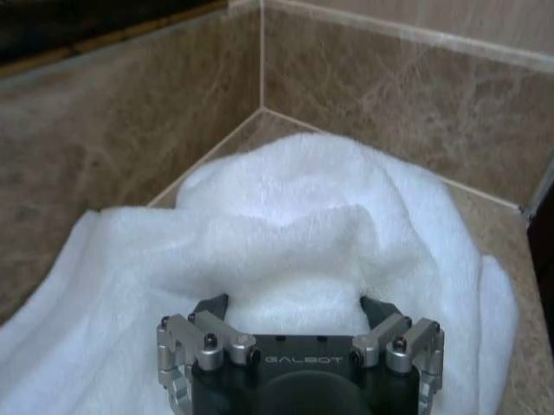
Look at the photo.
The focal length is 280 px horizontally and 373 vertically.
Input: Report the depth value at the spot at pixel [112, 165]. Report lengths in cm.
Output: That's 25cm.
Input: Now find how far the spot at pixel [292, 19] is from the spot at pixel [69, 187]. Report lengths in cm.
Output: Looks like 29cm.
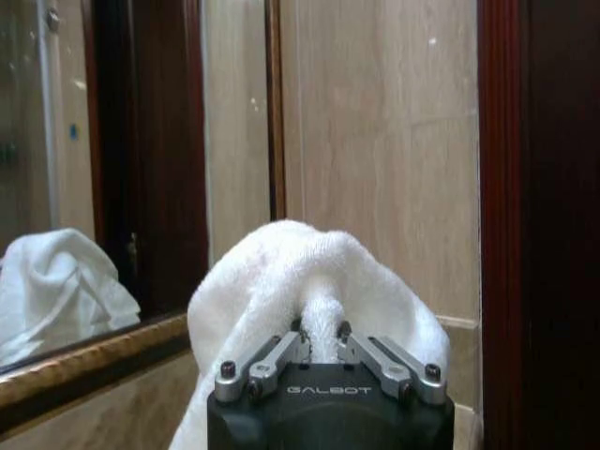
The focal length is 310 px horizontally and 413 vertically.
Input: Report the depth value at the towel located at [309, 272]. Report lengths in cm.
Output: That's 21cm.
Input: Now find how far the towel located at [309, 272] is from the spot at pixel [85, 157]. Report lengths in cm.
Output: Looks like 154cm.
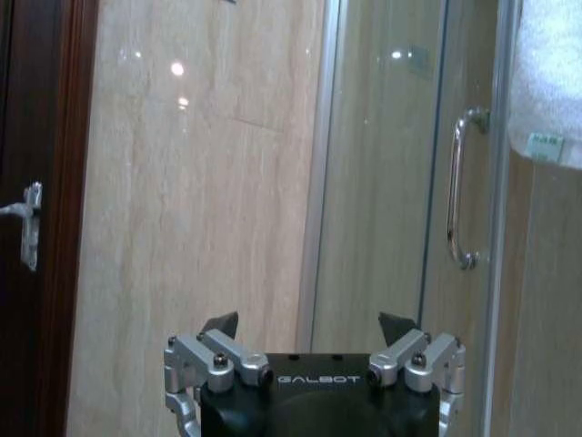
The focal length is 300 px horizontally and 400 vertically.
Input: Report the depth value at the bar handle located at [454, 186]. Report lengths in cm.
Output: That's 38cm.
Input: Now find how far the bar handle located at [454, 186] is from the spot at pixel [329, 81]. Report lengths in cm.
Output: Looks like 49cm.
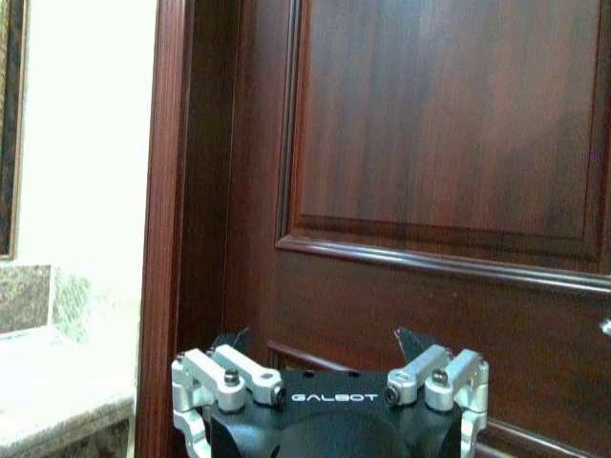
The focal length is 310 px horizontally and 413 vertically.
Input: Report the depth value at the door panel located at [431, 153]. Report lengths in cm.
Output: That's 42cm.
Input: Now find how far the spot at pixel [123, 136] is from the spot at pixel [74, 36]. Report lengths in cm.
Output: Looks like 31cm.
